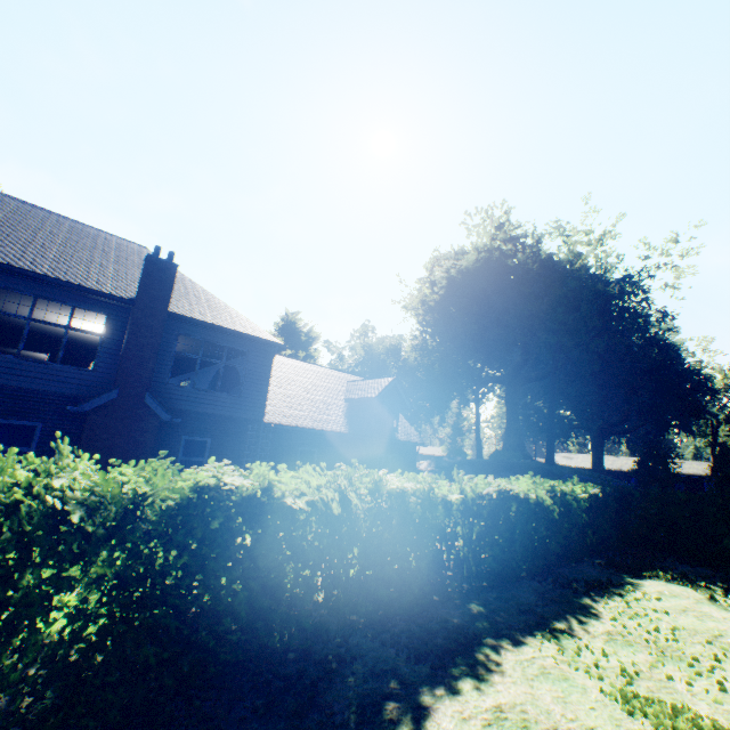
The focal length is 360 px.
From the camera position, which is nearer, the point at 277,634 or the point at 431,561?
the point at 277,634

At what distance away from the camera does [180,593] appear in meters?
4.48

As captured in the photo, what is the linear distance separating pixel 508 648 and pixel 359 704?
2.81m

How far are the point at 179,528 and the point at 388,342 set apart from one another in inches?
2610

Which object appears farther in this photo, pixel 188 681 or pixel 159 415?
pixel 159 415

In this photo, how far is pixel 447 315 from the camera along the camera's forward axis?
47781mm

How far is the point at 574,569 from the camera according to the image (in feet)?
34.8

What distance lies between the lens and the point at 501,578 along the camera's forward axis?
28.9 feet

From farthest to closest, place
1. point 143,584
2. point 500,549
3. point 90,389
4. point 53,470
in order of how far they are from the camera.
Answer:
1. point 90,389
2. point 500,549
3. point 143,584
4. point 53,470

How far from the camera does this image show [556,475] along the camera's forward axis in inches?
1147

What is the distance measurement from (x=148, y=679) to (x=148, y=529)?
1566 mm

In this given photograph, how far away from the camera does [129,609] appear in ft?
13.0

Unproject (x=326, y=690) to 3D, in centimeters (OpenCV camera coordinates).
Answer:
(-45, 381, 427)

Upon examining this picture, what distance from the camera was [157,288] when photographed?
42.3 feet

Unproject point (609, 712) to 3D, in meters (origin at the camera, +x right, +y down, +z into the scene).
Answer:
(2.94, 4.17, 4.38)

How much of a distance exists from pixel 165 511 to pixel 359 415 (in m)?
16.5

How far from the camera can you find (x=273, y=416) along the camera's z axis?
16000 mm

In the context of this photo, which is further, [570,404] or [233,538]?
[570,404]

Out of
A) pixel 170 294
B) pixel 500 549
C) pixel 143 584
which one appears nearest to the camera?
pixel 143 584

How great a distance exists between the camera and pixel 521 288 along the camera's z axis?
3669 cm

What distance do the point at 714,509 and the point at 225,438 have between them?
739 inches

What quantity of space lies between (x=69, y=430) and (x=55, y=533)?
32.2 ft

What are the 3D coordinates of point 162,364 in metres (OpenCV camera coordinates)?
(-7.37, -0.02, 13.28)
